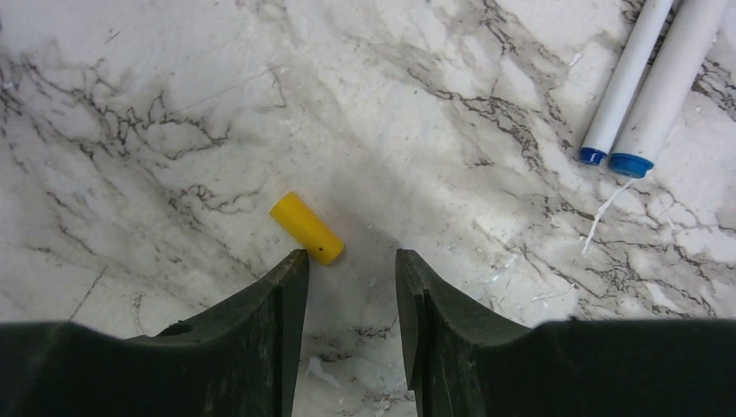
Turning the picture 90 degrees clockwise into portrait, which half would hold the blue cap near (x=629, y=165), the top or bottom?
bottom
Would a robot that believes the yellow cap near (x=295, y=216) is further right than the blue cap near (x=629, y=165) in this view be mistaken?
yes
